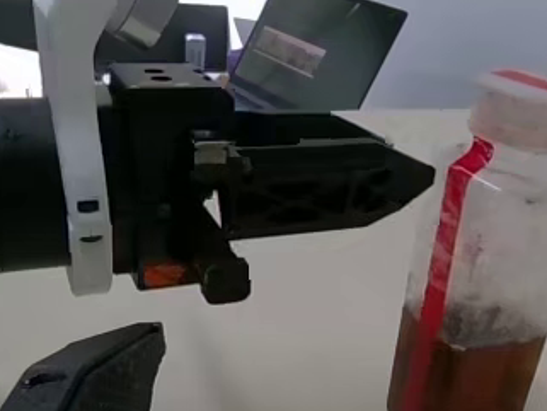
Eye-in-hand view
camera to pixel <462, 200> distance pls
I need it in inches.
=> About 9.0 inches from the camera.
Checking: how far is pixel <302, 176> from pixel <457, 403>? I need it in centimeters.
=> About 12.2 centimeters, straight-line.
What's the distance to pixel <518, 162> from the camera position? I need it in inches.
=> It's about 8.8 inches away.
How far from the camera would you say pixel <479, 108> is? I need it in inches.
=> It's about 8.9 inches away.
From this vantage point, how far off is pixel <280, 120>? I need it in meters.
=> Looks like 0.223 meters.
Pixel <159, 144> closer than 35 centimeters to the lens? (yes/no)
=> Yes
